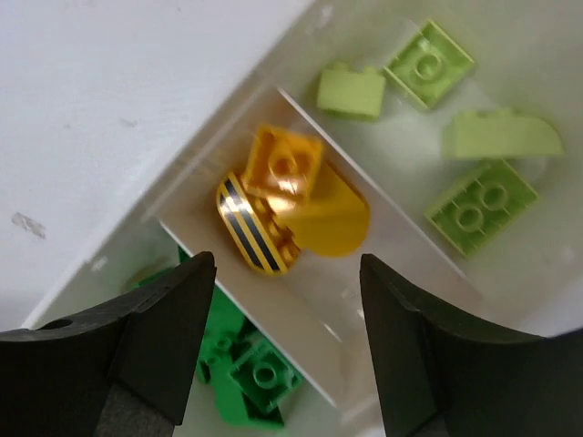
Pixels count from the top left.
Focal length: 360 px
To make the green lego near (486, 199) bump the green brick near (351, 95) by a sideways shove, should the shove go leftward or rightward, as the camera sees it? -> leftward
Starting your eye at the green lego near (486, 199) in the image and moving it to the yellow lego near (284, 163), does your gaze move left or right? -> left
